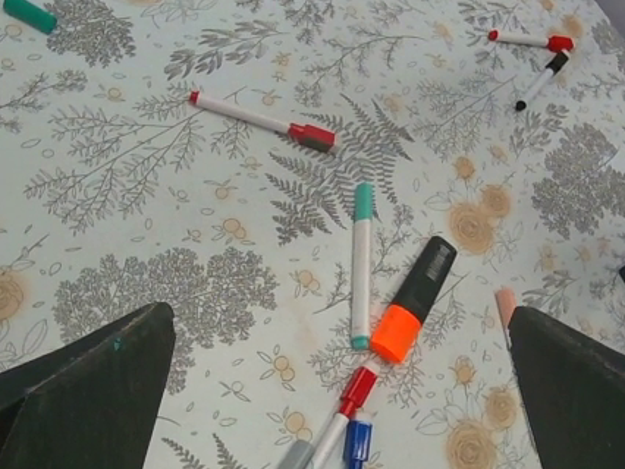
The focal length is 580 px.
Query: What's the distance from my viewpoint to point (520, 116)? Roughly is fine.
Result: 21 in
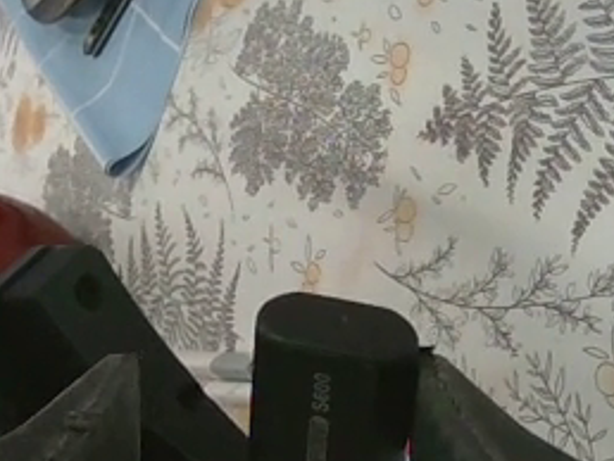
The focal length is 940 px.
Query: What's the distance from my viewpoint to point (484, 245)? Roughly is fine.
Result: 12 in
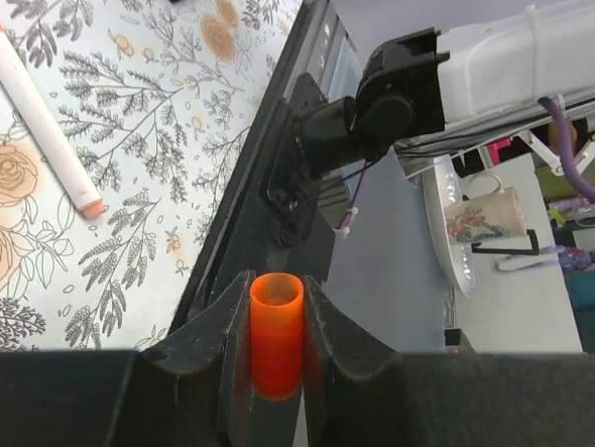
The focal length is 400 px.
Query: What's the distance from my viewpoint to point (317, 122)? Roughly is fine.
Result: 15 in
